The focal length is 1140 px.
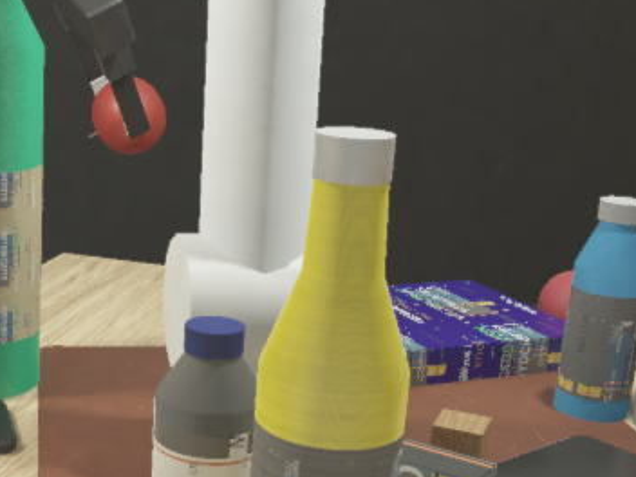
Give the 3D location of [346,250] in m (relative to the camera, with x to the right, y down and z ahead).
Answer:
(0.010, 0.005, 0.432)

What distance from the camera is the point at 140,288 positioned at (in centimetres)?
104.4

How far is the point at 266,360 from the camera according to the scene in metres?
0.447

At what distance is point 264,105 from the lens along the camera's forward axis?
633 mm

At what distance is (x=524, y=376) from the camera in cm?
89.0

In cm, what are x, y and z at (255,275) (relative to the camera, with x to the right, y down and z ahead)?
(-3.5, 2.1, 64.7)

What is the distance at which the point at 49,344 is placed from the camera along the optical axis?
2.853ft

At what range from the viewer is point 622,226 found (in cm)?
79.1

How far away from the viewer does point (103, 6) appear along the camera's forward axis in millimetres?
991

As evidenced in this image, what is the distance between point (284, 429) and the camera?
438 millimetres

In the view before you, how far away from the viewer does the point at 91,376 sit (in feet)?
2.643
